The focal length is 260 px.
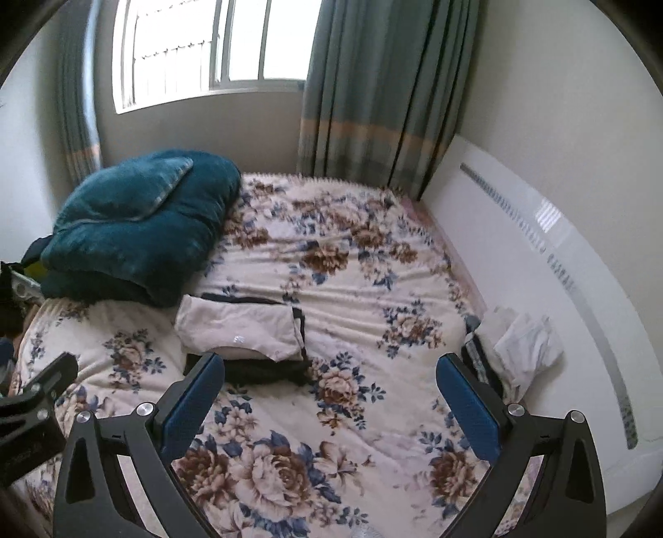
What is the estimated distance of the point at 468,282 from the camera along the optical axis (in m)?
1.01

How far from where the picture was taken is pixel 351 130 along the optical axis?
133.2 centimetres

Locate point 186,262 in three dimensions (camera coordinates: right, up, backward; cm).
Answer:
(-43.5, 5.5, -68.8)

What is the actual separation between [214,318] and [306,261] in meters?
0.40

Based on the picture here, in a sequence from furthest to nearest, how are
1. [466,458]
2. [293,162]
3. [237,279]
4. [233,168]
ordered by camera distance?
[293,162]
[233,168]
[237,279]
[466,458]

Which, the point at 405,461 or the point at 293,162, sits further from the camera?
the point at 293,162

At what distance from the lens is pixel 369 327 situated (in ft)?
2.50

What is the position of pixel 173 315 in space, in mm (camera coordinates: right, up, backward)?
(-485, -106, -681)

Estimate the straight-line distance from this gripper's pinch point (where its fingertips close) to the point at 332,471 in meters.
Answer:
0.54

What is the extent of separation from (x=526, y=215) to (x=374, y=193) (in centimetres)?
82.8

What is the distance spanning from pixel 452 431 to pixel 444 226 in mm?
1067

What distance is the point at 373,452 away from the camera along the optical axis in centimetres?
51.6

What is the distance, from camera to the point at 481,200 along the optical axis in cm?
102.4

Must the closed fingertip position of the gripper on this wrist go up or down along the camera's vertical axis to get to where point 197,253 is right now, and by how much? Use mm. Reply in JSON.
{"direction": "up", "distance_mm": 126}

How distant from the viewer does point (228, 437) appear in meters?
0.49

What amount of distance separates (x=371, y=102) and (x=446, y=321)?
3.997 feet

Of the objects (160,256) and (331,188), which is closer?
(160,256)

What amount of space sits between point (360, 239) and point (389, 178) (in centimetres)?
74.2

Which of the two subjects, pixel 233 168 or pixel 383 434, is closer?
pixel 383 434

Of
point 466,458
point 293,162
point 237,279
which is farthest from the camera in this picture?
point 293,162

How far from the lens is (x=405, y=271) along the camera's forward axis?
943 mm

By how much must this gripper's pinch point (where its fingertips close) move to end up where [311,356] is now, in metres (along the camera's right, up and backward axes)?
(-0.052, -0.172, -0.553)

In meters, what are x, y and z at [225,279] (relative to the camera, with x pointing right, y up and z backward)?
(-0.349, 0.005, -0.806)

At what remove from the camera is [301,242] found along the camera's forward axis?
3.197 feet

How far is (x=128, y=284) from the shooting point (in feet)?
2.02

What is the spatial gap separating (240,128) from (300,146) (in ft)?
1.40

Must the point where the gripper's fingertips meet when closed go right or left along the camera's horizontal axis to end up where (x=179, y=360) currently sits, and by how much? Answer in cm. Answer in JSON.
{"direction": "left", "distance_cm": 41.5}
